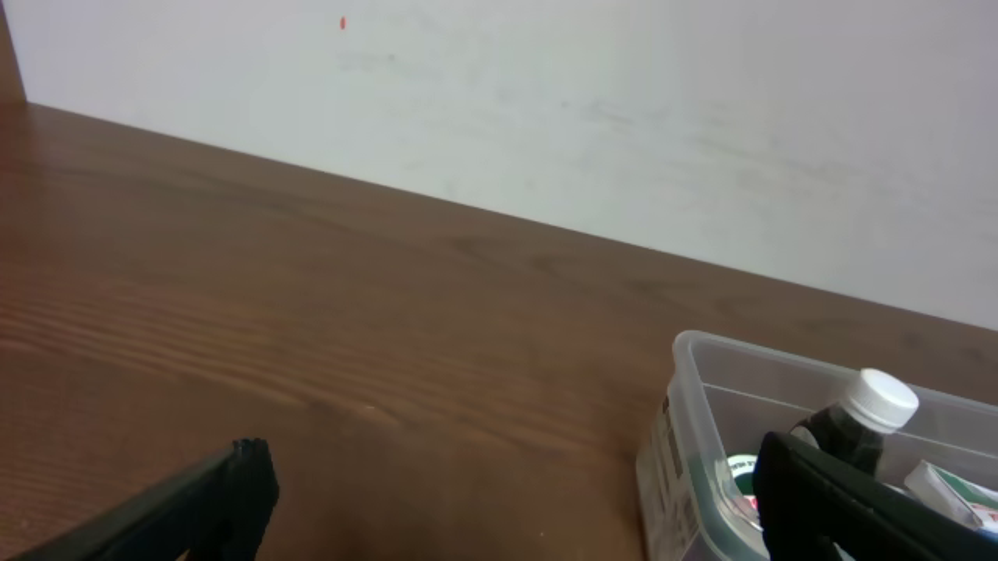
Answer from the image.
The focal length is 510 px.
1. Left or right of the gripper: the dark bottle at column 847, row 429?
Right.
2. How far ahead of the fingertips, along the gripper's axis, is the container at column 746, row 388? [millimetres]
173 mm.
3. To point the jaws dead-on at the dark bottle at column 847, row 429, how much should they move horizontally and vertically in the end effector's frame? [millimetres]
188 mm right, then 119 mm down.
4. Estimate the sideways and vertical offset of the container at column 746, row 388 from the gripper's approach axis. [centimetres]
14.6 cm right, then 11.8 cm down.
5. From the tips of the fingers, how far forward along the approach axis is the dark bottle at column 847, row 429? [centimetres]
13.9 cm.
